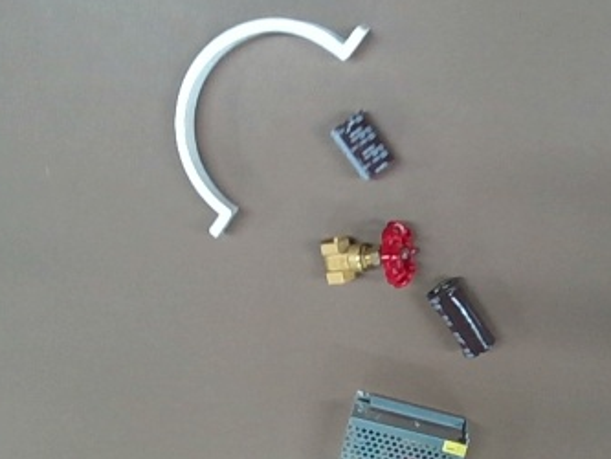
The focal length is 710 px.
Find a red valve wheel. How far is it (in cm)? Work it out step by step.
Position in the image: (399, 267)
Endpoints: (399, 221), (399, 287)
Span in pixels = 287 - 221 = 66 px
True span ≈ 5.1 cm
Depth = focal length × true span / span in pixels = 710 × 5.1 / 66 = 54.9 cm
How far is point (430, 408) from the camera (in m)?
0.62
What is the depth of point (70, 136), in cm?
58.7
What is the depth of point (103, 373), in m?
0.64
